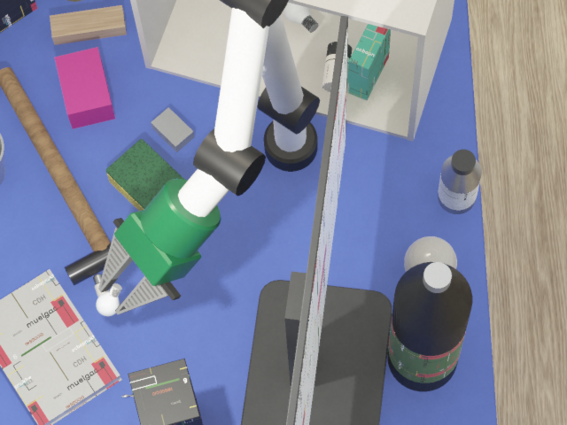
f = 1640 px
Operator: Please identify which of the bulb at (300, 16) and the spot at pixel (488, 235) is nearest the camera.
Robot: the bulb at (300, 16)
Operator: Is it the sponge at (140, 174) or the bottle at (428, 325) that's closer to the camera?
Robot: the bottle
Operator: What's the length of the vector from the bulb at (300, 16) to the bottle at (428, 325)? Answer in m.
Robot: roughly 0.56 m
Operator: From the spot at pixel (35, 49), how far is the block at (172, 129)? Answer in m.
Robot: roughly 0.23 m
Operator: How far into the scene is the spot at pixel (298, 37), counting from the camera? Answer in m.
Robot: roughly 2.22 m
